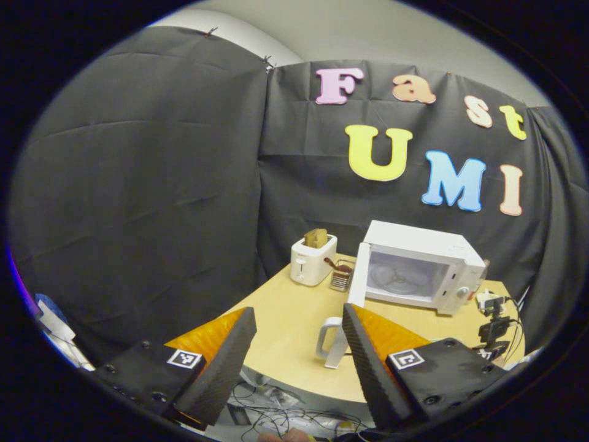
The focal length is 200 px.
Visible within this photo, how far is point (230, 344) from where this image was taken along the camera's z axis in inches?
3.35

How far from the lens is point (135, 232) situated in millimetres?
565

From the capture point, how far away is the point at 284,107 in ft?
3.35

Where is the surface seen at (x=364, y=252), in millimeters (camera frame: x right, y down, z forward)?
(204, 103, 542)

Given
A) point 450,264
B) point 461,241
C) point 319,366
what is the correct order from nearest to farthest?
point 319,366 → point 450,264 → point 461,241

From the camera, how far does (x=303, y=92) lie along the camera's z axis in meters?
0.96

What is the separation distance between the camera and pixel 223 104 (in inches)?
30.47

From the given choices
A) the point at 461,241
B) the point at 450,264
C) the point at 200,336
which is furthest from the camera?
the point at 461,241

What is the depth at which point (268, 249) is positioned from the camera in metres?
1.25

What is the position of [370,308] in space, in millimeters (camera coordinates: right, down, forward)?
(275, 363, 610)

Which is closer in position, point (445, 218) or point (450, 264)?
point (450, 264)

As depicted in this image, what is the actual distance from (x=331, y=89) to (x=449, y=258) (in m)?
1.17

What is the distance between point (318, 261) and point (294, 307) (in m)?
0.21

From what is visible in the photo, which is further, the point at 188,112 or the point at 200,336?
the point at 188,112

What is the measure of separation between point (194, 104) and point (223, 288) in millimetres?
1071

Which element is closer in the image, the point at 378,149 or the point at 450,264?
the point at 450,264

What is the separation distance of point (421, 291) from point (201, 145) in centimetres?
117.5

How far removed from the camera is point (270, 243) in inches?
48.67

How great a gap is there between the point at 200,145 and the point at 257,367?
955mm

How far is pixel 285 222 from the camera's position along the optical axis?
3.775 ft

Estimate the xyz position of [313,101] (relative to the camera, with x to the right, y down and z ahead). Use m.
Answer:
(0.109, -0.819, 0.972)

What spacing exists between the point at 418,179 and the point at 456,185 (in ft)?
0.77

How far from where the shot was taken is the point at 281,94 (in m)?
1.01
